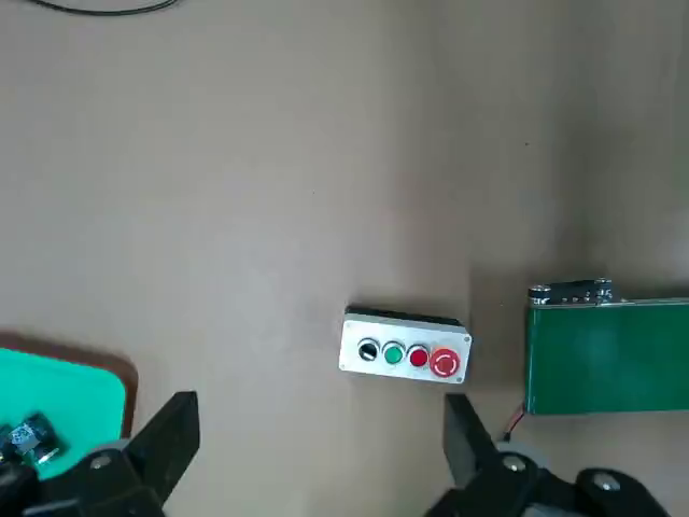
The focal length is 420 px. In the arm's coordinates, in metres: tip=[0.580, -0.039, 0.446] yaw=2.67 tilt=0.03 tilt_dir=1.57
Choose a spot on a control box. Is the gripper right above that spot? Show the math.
Control box: pixel (389, 344)
Spot straight below the gripper: (342, 253)
Gap right in the image ≈ 0.061 m
Gap up in the image ≈ -0.114 m
Image right, in the arm's axes = (cos(yaw), sin(yaw)) = (cos(2.67), sin(2.67)) = (-0.891, 0.454)
Image up, in the arm's axes = (-sin(yaw), cos(yaw)) = (-0.454, -0.891)
Move = gap right × image right + gap up × image up = 0.061 × (-0.891, 0.454) + (-0.114) × (-0.454, -0.891) = (-0.003, 0.129) m
Goal = tip + move = (0.580, -0.039) + (-0.003, 0.129) = (0.577, 0.090) m
Length of the move = √((-0.003)² + 0.129²) = 0.129 m
Lined up (within 0.02 m)? 0.129 ≥ 0.02, so no
